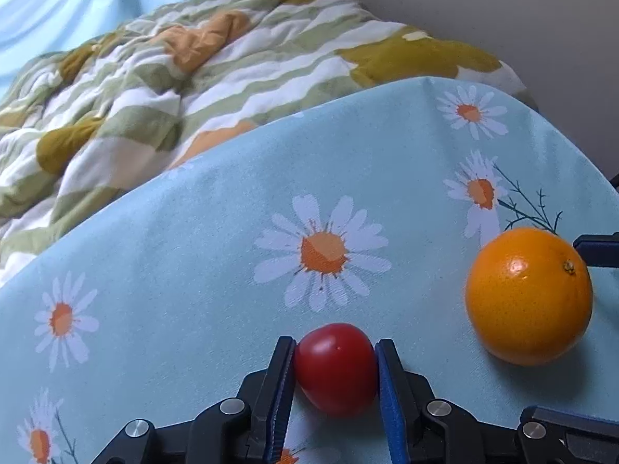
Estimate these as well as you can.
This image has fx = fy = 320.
The estimated width of the small red tomato-like fruit located at (x=335, y=369) is 2.8 centimetres.
In camera coordinates, the small red tomato-like fruit located at (x=335, y=369) has a depth of 10.0 centimetres.
The distance from the camera to the daisy-print tablecloth located at (x=214, y=312) comes out to 13.3 centimetres.
